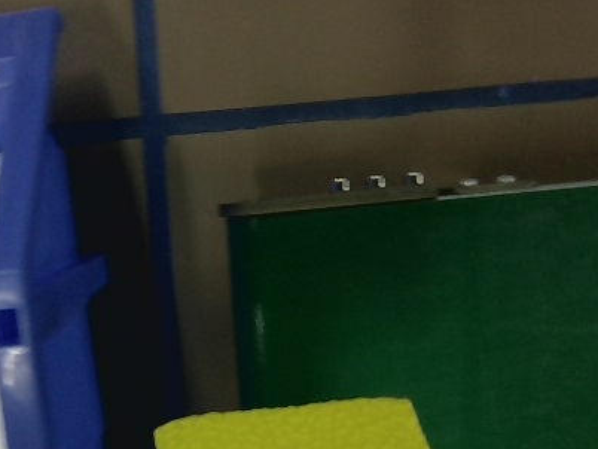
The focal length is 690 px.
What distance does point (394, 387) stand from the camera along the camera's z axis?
27.9 cm

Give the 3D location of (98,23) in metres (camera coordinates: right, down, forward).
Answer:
(-0.094, -0.095, 0.322)

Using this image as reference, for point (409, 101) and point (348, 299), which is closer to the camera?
point (348, 299)

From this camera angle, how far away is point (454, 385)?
0.281 meters

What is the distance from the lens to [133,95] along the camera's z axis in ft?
1.068

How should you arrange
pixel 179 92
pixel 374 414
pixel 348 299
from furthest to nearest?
1. pixel 179 92
2. pixel 348 299
3. pixel 374 414

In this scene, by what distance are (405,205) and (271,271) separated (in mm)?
58

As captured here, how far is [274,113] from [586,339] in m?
0.168

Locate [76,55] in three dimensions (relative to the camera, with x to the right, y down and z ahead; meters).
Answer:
(-0.105, -0.080, 0.322)

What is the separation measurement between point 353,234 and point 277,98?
0.307ft

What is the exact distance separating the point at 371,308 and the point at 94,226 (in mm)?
141

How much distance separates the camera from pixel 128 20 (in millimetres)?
323

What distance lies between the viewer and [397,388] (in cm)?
27.9

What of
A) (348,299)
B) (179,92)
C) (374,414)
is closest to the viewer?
(374,414)

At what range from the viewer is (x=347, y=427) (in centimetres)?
14.4

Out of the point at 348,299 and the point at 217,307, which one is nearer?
the point at 348,299

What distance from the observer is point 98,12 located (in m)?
0.322

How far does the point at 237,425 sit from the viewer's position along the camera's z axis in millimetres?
144

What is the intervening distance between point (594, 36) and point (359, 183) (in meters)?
0.131

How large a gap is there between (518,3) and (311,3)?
9.7 centimetres

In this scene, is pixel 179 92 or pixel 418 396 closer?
pixel 418 396

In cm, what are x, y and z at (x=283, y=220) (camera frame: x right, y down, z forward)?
(-0.6, -0.1, 26.9)

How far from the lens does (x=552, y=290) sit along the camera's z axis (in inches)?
11.12
